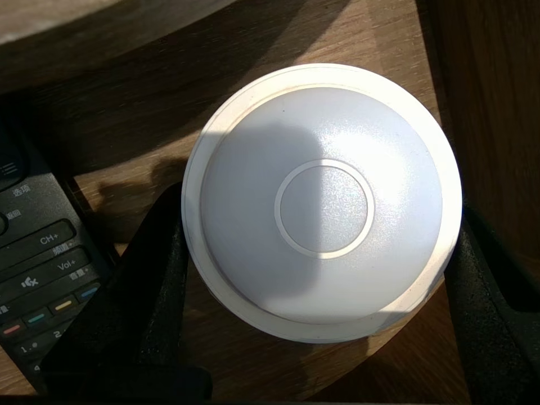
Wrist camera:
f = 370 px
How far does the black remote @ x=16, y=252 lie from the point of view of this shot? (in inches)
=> 5.1 inches
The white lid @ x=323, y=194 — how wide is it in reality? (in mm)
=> 71 millimeters
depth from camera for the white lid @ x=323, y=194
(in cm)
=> 8.8 centimeters
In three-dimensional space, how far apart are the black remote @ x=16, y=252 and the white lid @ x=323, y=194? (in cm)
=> 11.5 centimeters
